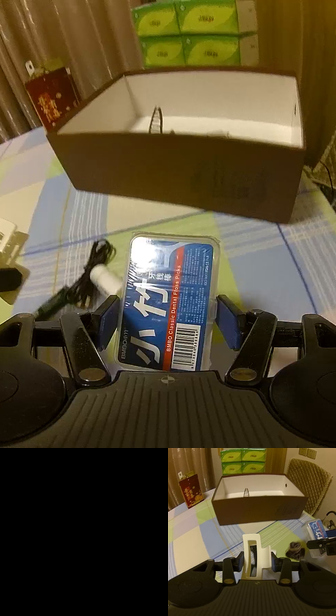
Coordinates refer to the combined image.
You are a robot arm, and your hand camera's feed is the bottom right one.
Tell me how far into the scene the red gift bag near [191, 491] sits, measured from the camera. I need it in inches. 15.0 inches.
From where this photo was taken, how far away is point [245, 498] (inches)? 10.9 inches.
Using depth, how far is point [248, 562] from the red gift bag near [191, 491] (inches)? 18.1 inches.
Which lies at a shorter distance from the camera: point [215, 544] or point [248, 562]? Point [248, 562].
What is the distance between the camera and point [323, 500] (inches)? 26.1 inches.
